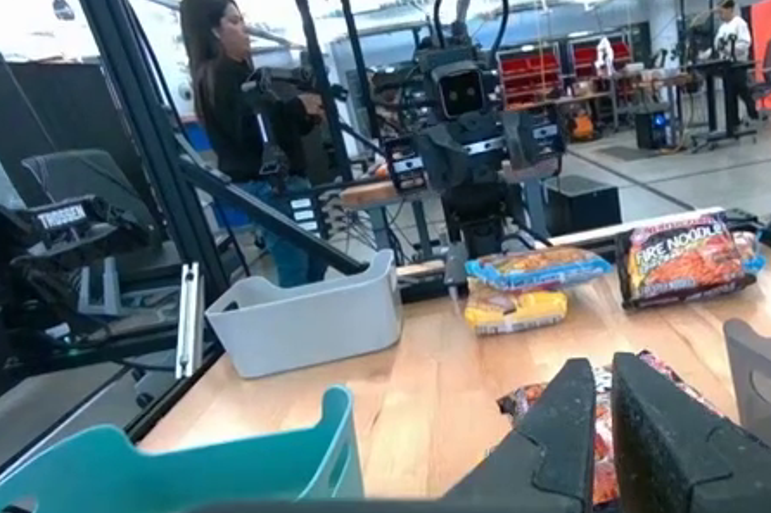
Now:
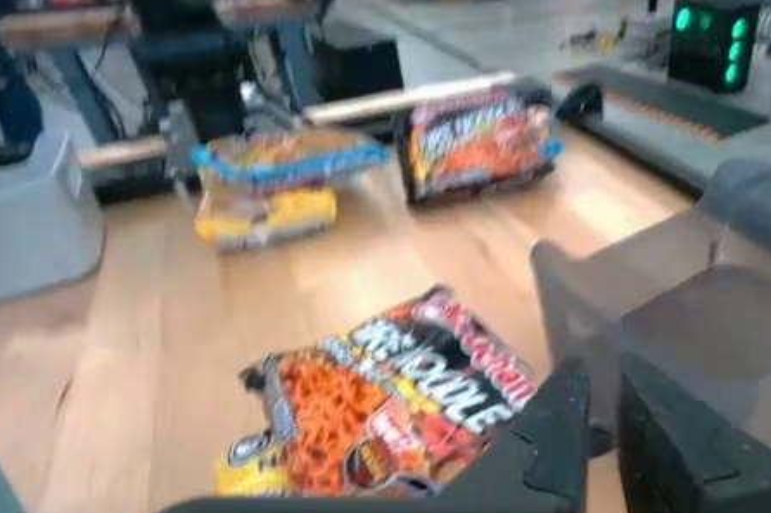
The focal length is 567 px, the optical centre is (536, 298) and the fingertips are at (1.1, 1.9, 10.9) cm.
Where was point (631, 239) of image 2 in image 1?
out of view
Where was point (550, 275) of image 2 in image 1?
[735, 341]
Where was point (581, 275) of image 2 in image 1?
[766, 347]
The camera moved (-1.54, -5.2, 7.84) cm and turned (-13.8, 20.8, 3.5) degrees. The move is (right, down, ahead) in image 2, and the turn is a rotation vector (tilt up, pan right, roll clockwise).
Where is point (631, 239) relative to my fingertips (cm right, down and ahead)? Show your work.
Same point in image 1: out of view, so can't triangulate
Estimated depth: about 35.4 cm
Right of the camera = (x - centre x) * depth / focal length = (631 - 536) * 35.4 / 567 = 5.9 cm
Down from the camera = (y - centre y) * depth / focal length = (239 - 298) * 35.4 / 567 = -3.7 cm
Offset = (right, down, depth) - fingertips = (5.9, -3.7, 35.4) - (1.1, 1.9, 10.9) = (4.8, -5.6, 24.5) cm
Between the fingers? no
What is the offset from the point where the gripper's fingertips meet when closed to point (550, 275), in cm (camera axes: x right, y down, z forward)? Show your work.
Same point in image 1: (735, 341)
Lens distortion: small
Corrected for the turn = (735, 341) rotated by (13.8, -20.8, -3.5) degrees = (520, 198)
Disparity in y = 198 - 275 = -77 px
Pixels from centre = 198 - 298 = -100 px
Depth = (focal length * move down - pixels from centre * move ahead) / disparity = (567 * (-5.2) - (-100) * 7.84) / (-77) = (-2948.4 - (-784)) / (-77) = -2164.4 / (-77) = 28.1 cm
Right of the camera = (x - centre x) * depth / focal length = (550 - 536) * 28.1 / 567 = 0.7 cm
Down from the camera = (y - centre y) * depth / focal length = (275 - 298) * 28.1 / 567 = -1.1 cm
Offset = (right, down, depth) - fingertips = (0.7, -1.1, 28.1) - (1.1, 1.9, 10.9) = (-0.4, -3.0, 17.2) cm
Between the fingers? no
